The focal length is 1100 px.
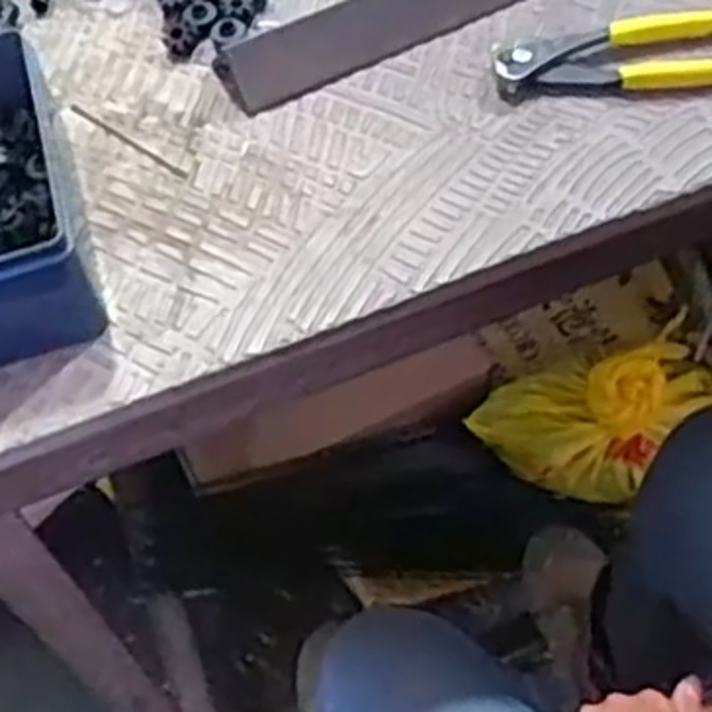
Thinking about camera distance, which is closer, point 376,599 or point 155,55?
point 155,55

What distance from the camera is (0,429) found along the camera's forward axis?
463 mm

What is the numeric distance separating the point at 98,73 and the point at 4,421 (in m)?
0.22

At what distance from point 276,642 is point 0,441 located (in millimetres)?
815

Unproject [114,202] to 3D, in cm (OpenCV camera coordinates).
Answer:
(-11.7, -7.5, 53.4)

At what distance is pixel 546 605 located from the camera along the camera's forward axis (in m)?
1.04

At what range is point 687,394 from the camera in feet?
4.13

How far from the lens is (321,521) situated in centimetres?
117.8

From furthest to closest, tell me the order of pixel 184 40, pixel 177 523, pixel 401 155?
pixel 177 523 → pixel 184 40 → pixel 401 155

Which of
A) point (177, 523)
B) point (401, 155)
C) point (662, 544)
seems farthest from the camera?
point (177, 523)

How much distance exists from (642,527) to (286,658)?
23.25 inches

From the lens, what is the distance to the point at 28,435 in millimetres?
461

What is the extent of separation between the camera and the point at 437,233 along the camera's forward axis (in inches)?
19.99

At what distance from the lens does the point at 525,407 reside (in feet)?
4.12

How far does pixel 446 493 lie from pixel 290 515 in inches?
7.06

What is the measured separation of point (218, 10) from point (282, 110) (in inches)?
3.36

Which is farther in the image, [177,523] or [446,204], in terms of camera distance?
[177,523]

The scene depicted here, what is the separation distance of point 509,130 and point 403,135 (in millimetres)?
53

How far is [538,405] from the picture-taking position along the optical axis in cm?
125.3

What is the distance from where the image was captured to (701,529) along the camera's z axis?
2.152 feet

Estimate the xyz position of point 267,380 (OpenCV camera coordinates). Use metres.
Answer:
(-0.040, 0.011, 0.502)

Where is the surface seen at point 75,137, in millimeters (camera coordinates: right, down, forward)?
(-144, -112, 562)

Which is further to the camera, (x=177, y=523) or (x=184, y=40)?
(x=177, y=523)
